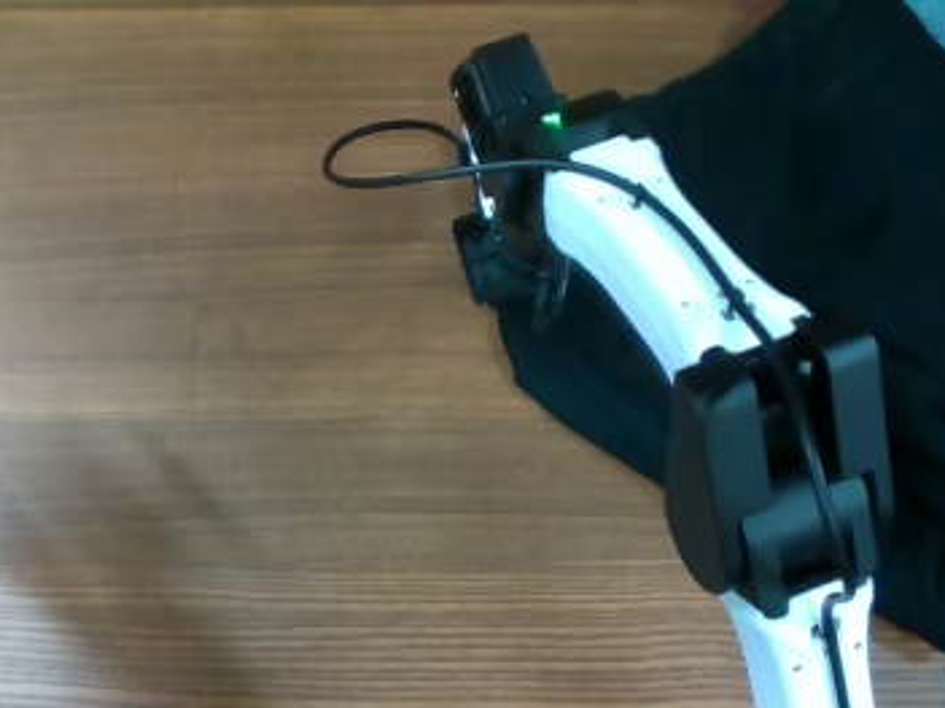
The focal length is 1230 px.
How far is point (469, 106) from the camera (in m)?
0.797
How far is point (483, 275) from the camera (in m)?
0.881
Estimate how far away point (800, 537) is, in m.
0.587
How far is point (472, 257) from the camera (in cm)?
88.3
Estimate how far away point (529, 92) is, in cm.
76.7
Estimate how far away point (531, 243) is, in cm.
80.1
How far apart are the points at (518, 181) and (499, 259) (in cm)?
16.8
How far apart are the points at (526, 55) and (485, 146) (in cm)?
6.1
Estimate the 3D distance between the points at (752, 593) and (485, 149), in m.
0.351
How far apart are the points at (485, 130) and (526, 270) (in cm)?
11.1
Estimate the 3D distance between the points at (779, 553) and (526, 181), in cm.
26.4
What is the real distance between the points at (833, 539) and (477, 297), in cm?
36.0
